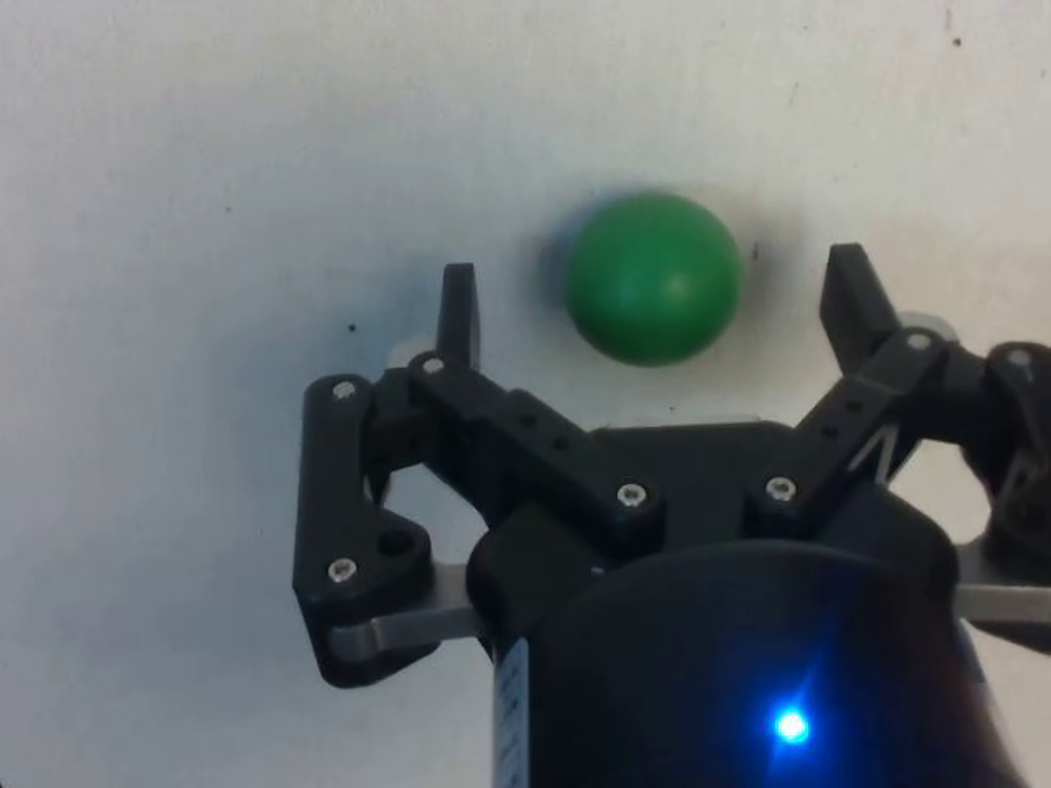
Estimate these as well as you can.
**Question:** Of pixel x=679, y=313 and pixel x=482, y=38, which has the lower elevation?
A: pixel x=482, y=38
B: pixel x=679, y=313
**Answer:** A: pixel x=482, y=38

